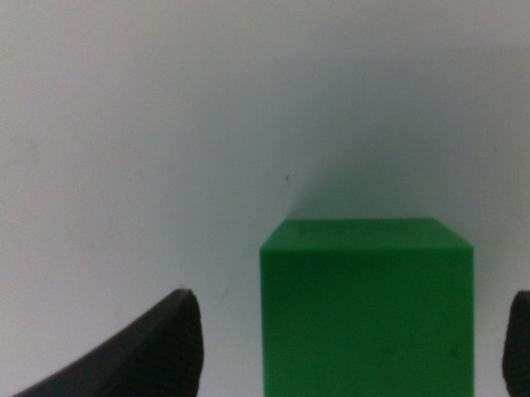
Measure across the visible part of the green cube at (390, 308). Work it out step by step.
Actual span ≈ 5.0 cm
Edge pixels: (261, 308), (473, 308)
Apparent span = 473 - 261 = 212 px
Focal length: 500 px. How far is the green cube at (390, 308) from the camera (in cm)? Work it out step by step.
Distance = focal length · actual span / apparent span = 500 · 5.0 / 212 = 11.8 cm
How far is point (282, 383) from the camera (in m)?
0.119
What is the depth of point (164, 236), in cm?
16.6
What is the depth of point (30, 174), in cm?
16.6
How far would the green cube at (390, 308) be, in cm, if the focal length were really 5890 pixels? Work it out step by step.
Distance = focal length · actual span / apparent span = 5890 · 5.0 / 212 = 138.9 cm
